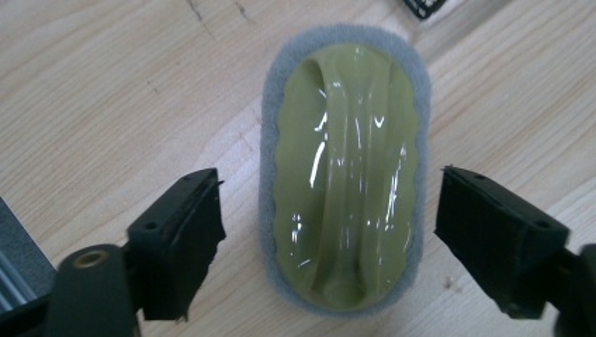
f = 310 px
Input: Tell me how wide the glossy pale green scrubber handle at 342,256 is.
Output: Maybe 5.5 cm.
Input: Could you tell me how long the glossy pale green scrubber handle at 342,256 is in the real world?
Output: 10.4 cm or so.
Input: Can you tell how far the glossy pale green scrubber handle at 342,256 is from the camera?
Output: Its depth is about 11.6 cm.
